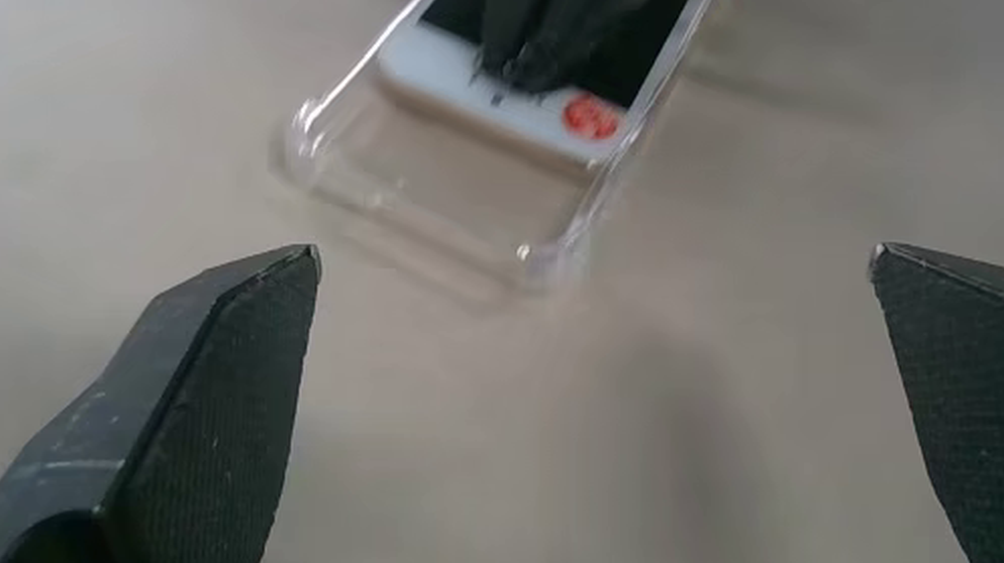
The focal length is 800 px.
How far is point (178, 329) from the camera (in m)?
0.07
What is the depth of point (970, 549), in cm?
8.0
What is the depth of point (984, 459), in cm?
7.7
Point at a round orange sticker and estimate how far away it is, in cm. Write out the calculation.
Location: (586, 116)
Edge pixels: (566, 106), (615, 131)
Size in the image = √((615 - 566)² + (131 - 106)²) = 55 px
True size ≈ 1.1 cm
Distance from the camera = focal length · true size / size in the image = 800 · 1.1 / 55 = 16.0 cm
